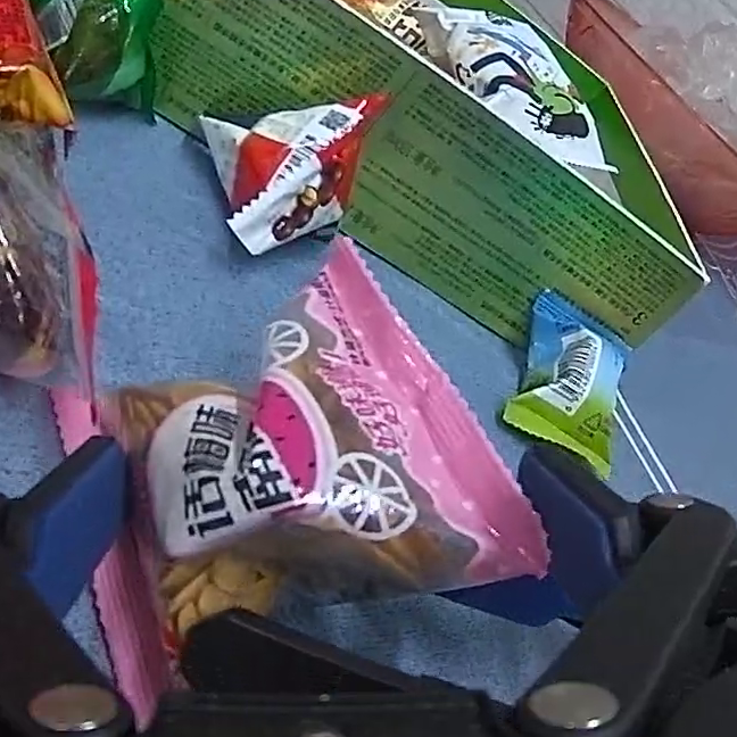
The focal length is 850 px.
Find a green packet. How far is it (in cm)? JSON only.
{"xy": [564, 402], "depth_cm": 27.1}
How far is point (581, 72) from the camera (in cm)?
44.8
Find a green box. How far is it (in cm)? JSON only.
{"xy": [457, 201], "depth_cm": 28.2}
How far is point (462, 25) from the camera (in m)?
0.354
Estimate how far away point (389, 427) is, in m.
0.142
